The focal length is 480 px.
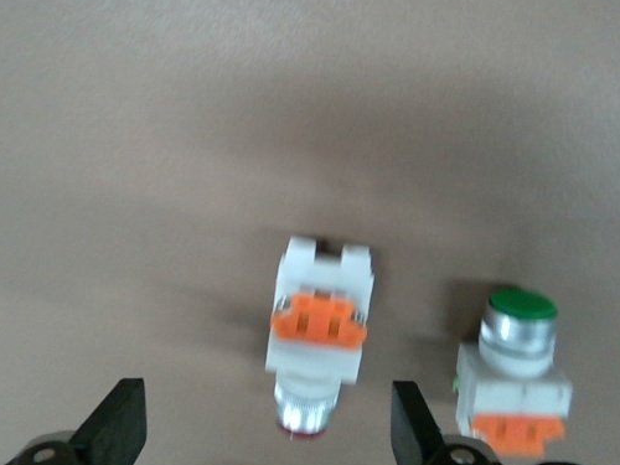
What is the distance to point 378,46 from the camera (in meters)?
0.178

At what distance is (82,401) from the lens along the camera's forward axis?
0.772 ft

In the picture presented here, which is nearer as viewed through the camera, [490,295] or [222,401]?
[490,295]

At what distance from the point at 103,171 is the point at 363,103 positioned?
0.110m

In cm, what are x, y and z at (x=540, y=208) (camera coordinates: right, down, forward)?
(9.2, -1.0, 19.5)

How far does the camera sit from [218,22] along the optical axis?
0.581 feet

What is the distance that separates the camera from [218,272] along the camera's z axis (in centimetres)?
21.0

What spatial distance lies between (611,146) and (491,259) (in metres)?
0.062

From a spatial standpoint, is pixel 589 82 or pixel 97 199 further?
pixel 97 199

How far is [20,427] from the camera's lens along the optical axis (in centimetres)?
24.3

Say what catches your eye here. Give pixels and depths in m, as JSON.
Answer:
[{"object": "red button", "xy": [319, 331], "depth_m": 0.186}]

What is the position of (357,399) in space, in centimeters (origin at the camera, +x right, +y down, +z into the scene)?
(2.3, 7.9, 22.8)

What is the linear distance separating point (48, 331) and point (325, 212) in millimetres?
143

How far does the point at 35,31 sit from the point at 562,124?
20.5 cm

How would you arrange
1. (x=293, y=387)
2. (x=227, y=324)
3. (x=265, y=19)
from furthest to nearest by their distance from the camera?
(x=227, y=324), (x=293, y=387), (x=265, y=19)

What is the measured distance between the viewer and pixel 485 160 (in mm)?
189

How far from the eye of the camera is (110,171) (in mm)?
197

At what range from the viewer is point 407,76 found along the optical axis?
0.593 feet
